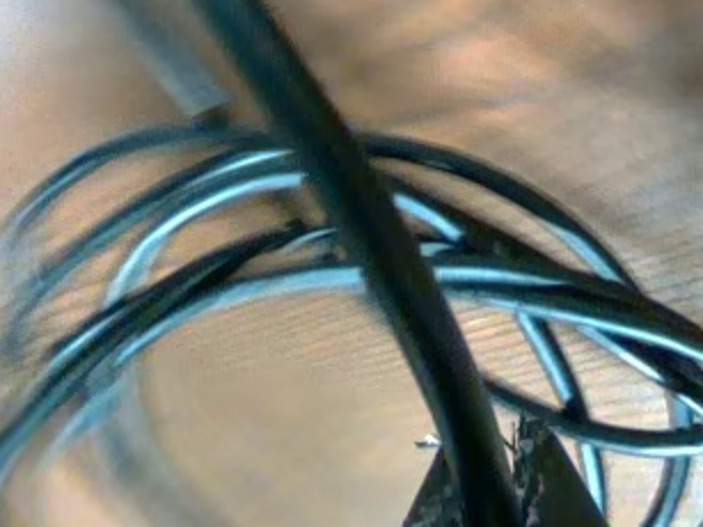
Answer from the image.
Q: How much distance separates the camera from the surface at (413, 108)? A rough figure will do.
A: about 208 mm
Q: How far away from the viewer does the surface at (280, 489) sit? A rough figure will do.
A: about 395 mm
Q: Using depth, how far is the surface at (149, 395) from the surface at (246, 317)? A rough figure will do.
A: about 149 mm
Q: At what distance from the camera does the surface at (149, 395) appear? A rough figure will do.
A: about 452 mm
Q: Tell me the distance from the camera to the surface at (651, 489). A rough figure will do.
A: about 216 mm
Q: Based on this photo, what's the distance between the surface at (280, 489) and the surface at (651, 489)? A rough figure will do.
A: about 223 mm
Q: Of the two, the surface at (546, 163) and the surface at (369, 379), which is closest to the camera?
A: the surface at (546, 163)
